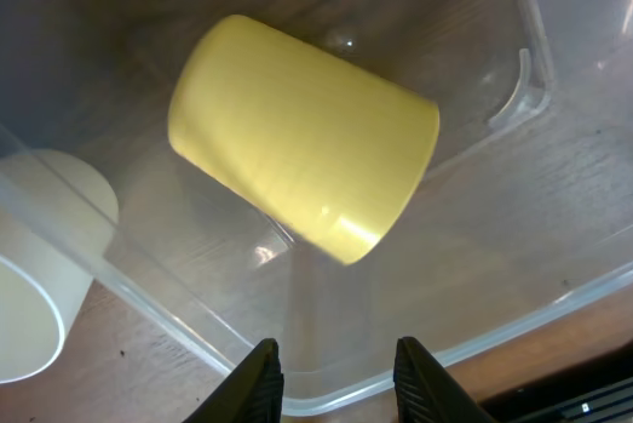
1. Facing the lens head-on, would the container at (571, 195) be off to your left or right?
left
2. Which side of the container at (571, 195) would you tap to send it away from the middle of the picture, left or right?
left
